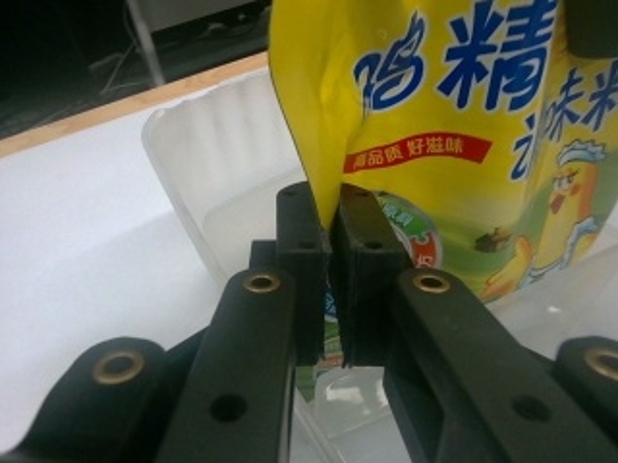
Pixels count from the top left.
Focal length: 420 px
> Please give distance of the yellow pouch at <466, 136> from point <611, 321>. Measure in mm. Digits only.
157
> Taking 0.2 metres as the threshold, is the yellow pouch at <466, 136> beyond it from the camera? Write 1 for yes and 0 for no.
0
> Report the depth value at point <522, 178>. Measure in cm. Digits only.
10.6
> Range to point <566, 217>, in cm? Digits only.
13.6
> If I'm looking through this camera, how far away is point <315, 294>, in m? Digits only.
0.084
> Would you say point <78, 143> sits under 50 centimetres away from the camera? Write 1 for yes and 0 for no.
1
